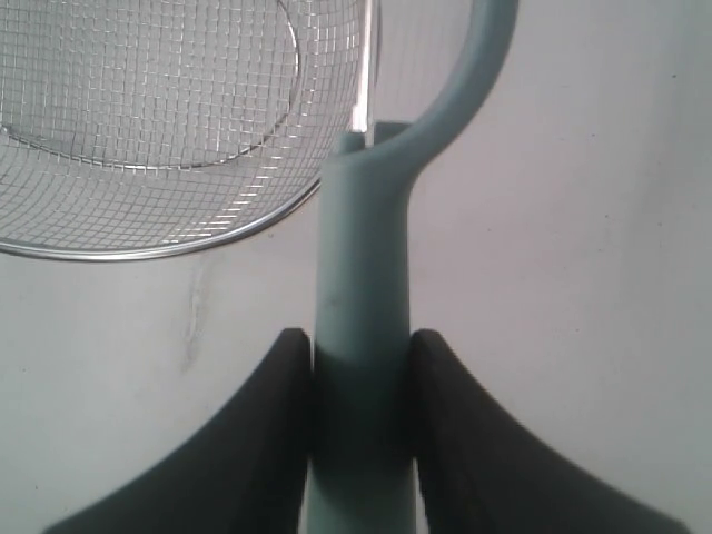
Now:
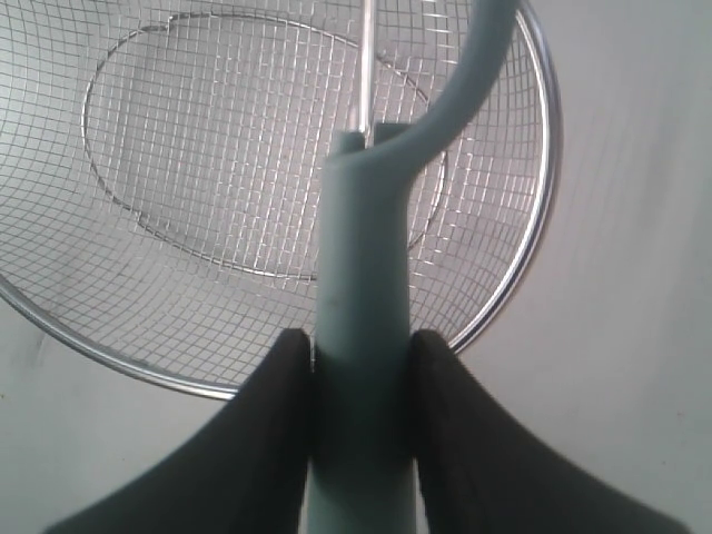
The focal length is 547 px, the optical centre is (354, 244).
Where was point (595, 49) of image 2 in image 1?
out of view
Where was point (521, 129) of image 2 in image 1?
[352, 20]
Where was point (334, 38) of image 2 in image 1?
out of view
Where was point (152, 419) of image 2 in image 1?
[52, 319]
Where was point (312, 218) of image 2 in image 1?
[185, 112]
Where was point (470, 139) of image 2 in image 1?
[313, 31]
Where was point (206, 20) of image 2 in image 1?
out of view
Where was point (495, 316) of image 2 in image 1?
hidden
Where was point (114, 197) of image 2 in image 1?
out of view
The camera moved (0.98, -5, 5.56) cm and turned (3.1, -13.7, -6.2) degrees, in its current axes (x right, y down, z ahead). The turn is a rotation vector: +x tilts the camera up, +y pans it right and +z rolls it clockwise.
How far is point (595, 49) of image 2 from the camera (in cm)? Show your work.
Match in image 1: out of view, so can't triangulate
Depth ≈ 22.5 cm
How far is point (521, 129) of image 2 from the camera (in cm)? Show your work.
Match in image 1: (352, 20)
Lens distortion: small
With the camera's turn undone = (352, 20) rotated by (-3.1, 13.7, 6.2) degrees = (507, 55)
Parallax in y = 55 - 129 = -74 px
Pixels from centre = 55 - 244 = -189 px
Depth = (focal length · move down - pixels from centre · move ahead) / parallax = (547 · (-5) - (-189) · 5.56) / (-74) = (-2735 - (-1050.84)) / (-74) = -1684.16 / (-74) = 22.8 cm
